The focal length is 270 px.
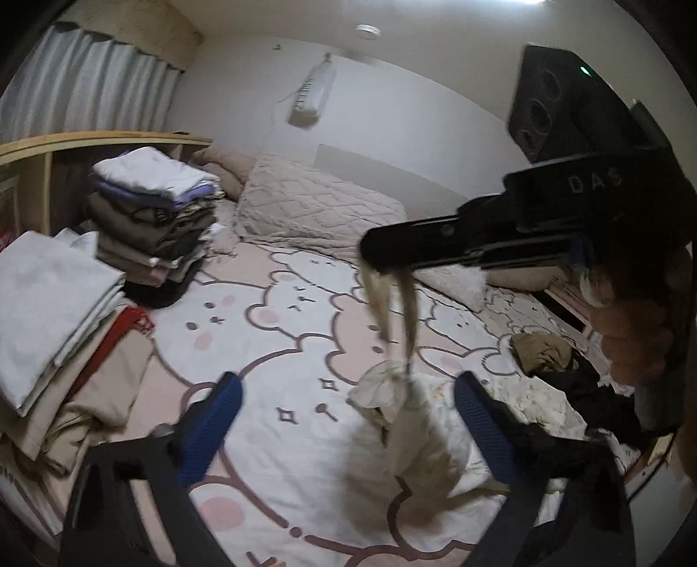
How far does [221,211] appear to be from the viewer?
816 mm

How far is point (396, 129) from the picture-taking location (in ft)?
3.814

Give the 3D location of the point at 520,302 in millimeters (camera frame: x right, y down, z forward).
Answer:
(890, 22, 1149)

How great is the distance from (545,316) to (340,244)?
1065 mm

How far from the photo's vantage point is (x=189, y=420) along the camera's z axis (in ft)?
0.247

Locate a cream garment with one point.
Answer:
(418, 437)

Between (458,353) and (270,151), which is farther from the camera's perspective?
(270,151)

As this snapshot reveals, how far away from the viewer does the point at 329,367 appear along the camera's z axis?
457mm

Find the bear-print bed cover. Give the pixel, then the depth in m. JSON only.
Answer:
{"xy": [282, 331], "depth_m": 0.511}

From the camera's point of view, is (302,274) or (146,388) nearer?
(146,388)

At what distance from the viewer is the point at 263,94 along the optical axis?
1.001 m

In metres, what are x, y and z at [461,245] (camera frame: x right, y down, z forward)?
(0.047, -0.021, 0.101)

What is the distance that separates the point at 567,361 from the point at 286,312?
0.873 metres

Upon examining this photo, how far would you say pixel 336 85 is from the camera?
3.354ft

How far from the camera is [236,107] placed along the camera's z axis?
1.016m

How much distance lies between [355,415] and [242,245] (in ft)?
2.186

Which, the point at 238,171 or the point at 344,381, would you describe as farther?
the point at 238,171

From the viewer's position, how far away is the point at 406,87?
1.045 meters

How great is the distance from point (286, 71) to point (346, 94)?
335 millimetres
